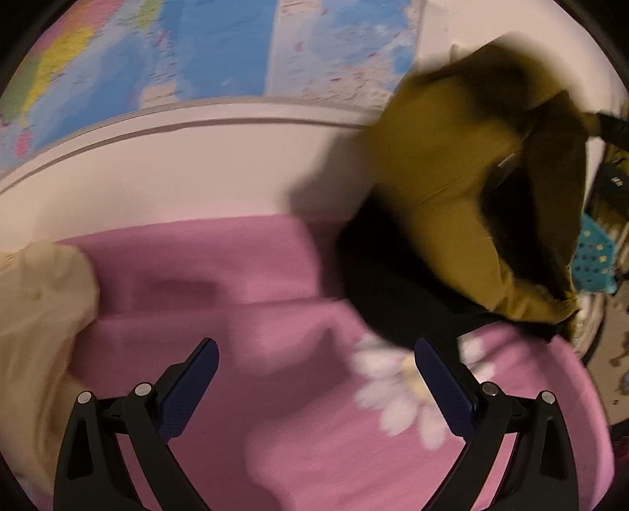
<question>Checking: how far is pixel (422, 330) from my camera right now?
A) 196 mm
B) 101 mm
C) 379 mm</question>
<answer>A</answer>
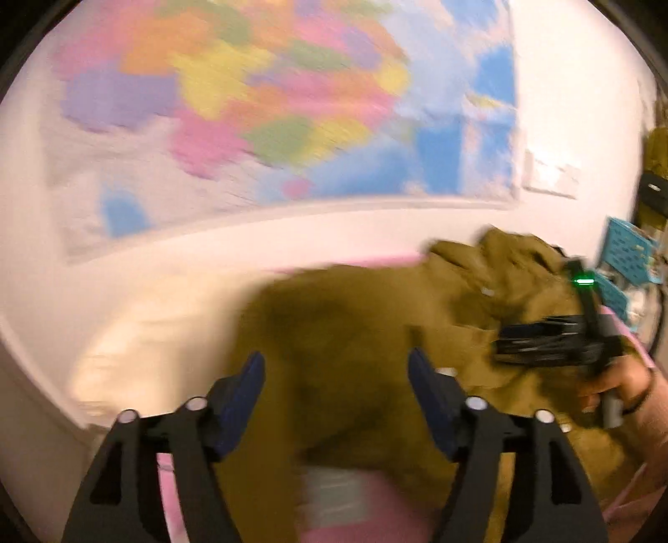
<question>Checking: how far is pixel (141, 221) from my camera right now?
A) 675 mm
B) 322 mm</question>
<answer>B</answer>
